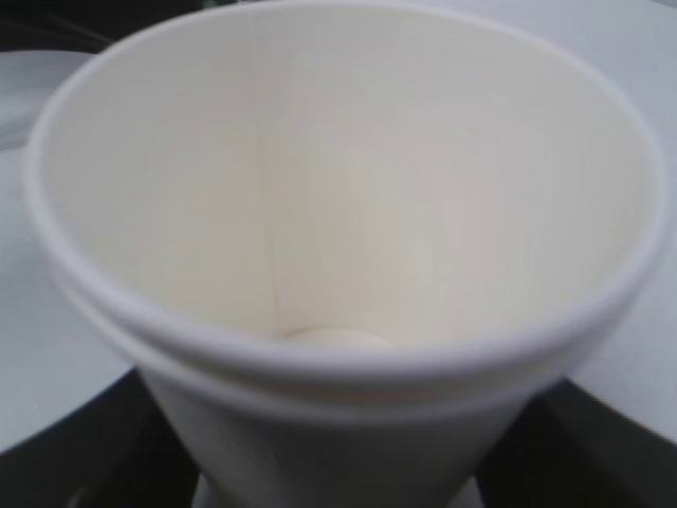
[request] Given the spot at x=633, y=54 and the spot at x=37, y=293, return the one closer to the camera. Answer in a sentence.
[reply] The spot at x=37, y=293 is closer.
[request] Estimate the distance between the camera and the spot at x=552, y=398. Tell me briefly.
[reply] Depth: 8.2 cm.
[request] How far is the spot at x=617, y=400 from where the picture was taken? Answer in a sentence.
[reply] It's 13.0 cm away.
[request] Is it the case that the spot at x=540, y=33 is closer to the camera than the spot at x=586, y=418?
[reply] no
[request] What depth does the camera see the spot at x=630, y=321 at? Answer in a sentence.
[reply] The spot at x=630, y=321 sits about 14.9 cm away.
[request] Any idea how far the spot at x=552, y=398 is from the spot at x=586, y=418? Answer in a sentence.
[reply] The distance is about 0.6 cm.
